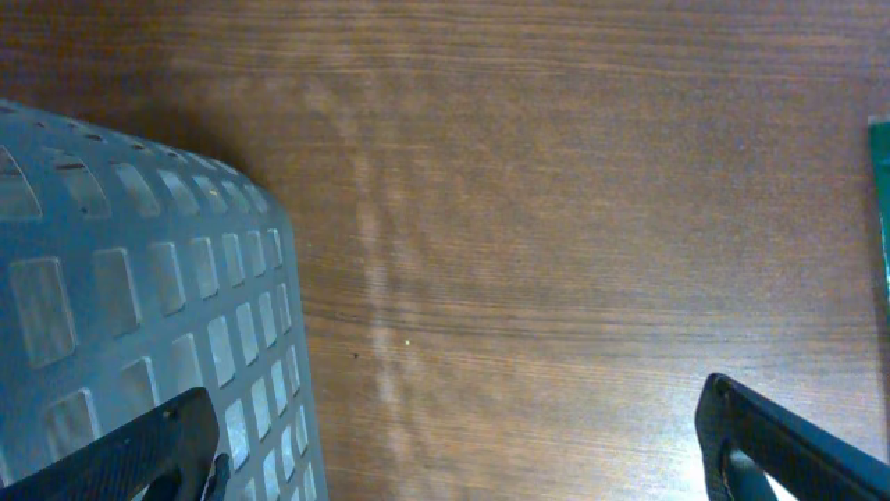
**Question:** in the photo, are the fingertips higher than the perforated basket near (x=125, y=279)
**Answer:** No.

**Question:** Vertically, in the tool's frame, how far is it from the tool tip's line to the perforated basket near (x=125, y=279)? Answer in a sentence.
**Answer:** According to the wrist camera, the perforated basket near (x=125, y=279) sits relative to the claw's center line at 2 millimeters up.

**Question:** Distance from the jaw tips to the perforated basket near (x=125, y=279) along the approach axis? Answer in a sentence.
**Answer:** Counting only the direction the gripper points, the perforated basket near (x=125, y=279) is ahead of the jaw tips by 52 millimeters.

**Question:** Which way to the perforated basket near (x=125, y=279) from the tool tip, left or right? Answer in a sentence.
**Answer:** The side of the gripper that the perforated basket near (x=125, y=279) is on is the left.

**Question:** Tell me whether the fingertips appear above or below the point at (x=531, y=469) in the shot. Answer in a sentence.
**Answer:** The fingertips appear above the point at (x=531, y=469) in the shot.

